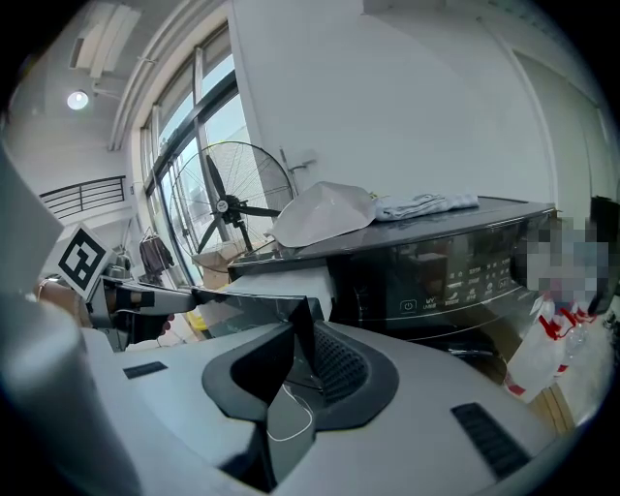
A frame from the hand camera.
farthest of pixel 394,154 and pixel 243,140: pixel 243,140
dist pixel 394,154 to pixel 279,222: 33 inches
distant one of pixel 347,165, pixel 441,288: pixel 347,165
pixel 258,135 distance from lens: 33 inches
less depth (pixel 341,167 vs pixel 279,222): pixel 279,222
